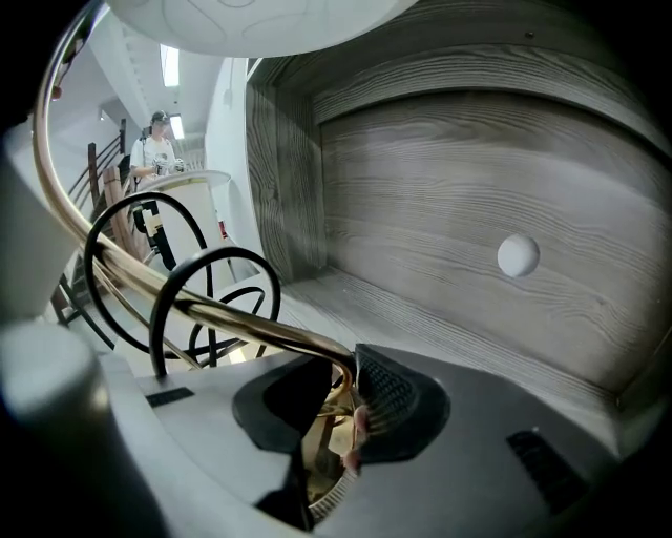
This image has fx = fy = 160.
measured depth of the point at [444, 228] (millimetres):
160
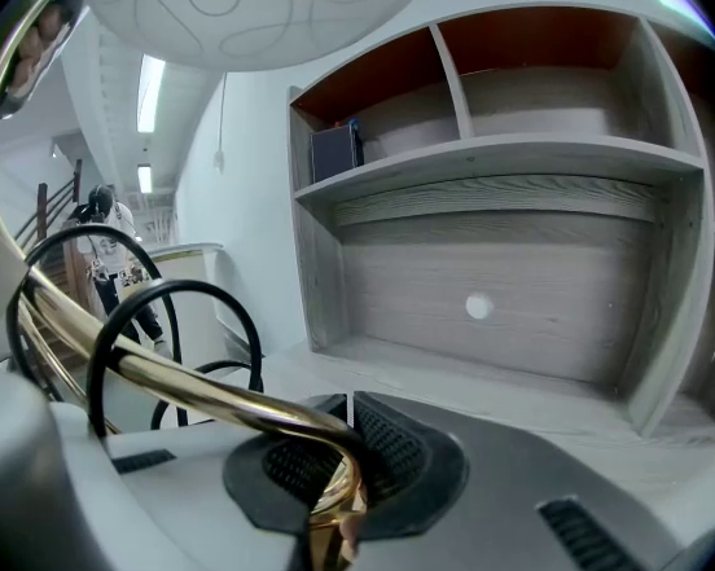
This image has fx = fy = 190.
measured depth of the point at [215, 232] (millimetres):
1145
